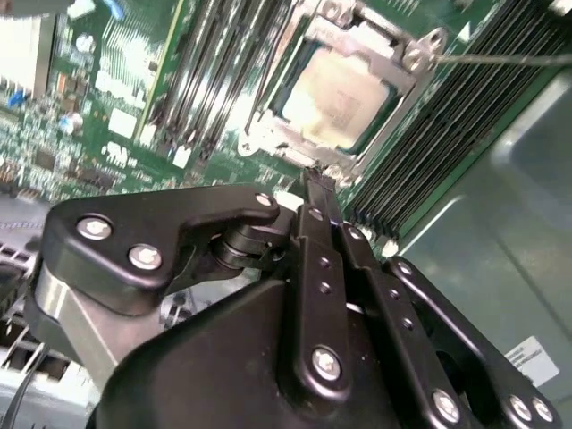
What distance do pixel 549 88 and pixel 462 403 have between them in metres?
0.18

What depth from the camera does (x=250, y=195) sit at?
0.12m

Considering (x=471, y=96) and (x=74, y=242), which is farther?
(x=471, y=96)

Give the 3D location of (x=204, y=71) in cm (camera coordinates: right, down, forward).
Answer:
(-4.0, -6.9, 17.5)

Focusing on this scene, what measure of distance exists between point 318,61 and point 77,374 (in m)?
0.23

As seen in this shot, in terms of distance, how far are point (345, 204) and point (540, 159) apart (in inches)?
3.94

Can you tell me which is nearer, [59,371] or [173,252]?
[173,252]

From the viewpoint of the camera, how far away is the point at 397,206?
0.715ft

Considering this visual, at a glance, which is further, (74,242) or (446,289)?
(446,289)

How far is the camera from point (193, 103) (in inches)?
7.24

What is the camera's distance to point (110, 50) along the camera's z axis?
0.568ft

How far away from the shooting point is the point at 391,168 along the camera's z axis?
0.671 feet

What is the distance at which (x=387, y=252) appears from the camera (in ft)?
0.72

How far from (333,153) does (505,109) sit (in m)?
0.09

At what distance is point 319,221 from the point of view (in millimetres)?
122

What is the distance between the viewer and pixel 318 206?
0.451ft

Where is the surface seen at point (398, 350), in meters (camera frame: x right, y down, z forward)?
(0.025, 0.031, 0.077)

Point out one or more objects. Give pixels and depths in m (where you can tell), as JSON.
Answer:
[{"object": "cpu cover", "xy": [290, 135], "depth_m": 0.189}, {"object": "thin wire lever", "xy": [500, 61]}]
